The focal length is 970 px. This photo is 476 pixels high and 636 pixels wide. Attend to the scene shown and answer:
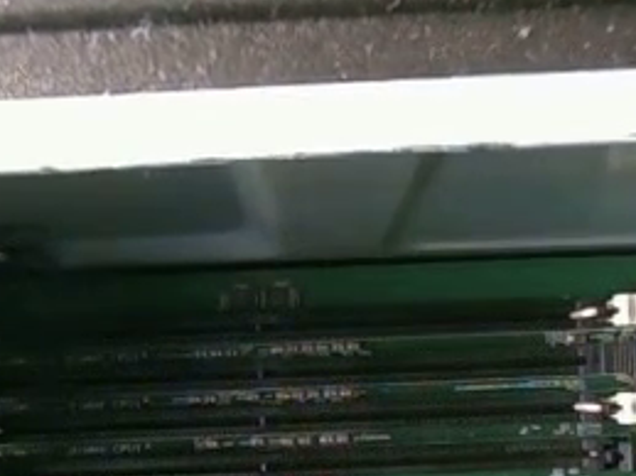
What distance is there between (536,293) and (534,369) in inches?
0.67

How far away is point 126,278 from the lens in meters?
0.219

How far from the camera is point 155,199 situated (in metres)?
0.168

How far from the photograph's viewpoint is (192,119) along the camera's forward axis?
0.072 metres

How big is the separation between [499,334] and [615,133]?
0.147 meters

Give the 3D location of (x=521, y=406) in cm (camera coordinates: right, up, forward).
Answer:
(4.5, -3.7, 21.3)

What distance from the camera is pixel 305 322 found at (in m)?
0.217

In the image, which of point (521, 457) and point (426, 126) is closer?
point (426, 126)

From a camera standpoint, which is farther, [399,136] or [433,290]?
[433,290]

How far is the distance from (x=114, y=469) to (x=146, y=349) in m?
0.028

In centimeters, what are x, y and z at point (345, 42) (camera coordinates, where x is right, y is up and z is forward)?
(0.2, 1.4, 7.3)

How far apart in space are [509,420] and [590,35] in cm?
15.2

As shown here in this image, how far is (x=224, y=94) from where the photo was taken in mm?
72

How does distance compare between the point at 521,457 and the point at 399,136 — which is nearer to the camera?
the point at 399,136

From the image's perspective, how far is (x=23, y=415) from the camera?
21.3 cm

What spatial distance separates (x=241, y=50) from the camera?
0.238 feet

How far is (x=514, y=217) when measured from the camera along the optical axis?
17.7cm

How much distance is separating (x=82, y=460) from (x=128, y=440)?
11mm

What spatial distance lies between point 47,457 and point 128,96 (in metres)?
0.159

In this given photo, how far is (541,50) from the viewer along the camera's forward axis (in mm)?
73

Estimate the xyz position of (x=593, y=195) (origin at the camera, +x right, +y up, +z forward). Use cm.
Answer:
(4.5, 0.7, 16.2)
